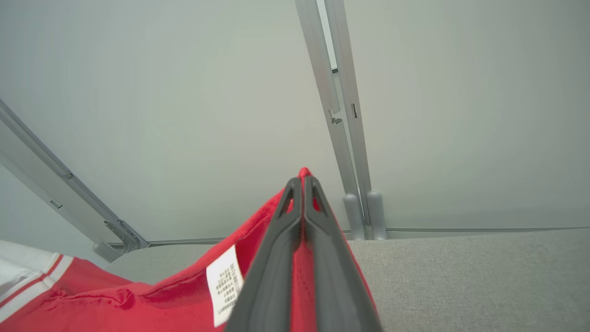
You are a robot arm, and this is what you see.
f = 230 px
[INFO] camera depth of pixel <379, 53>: 44.4 cm.
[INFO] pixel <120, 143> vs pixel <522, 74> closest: Pixel <522, 74>.
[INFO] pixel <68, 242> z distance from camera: 78.0 cm.
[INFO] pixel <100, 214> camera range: 91.3 cm.
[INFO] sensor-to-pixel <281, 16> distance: 43.7 cm.
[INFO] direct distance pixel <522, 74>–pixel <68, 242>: 137.7 cm.
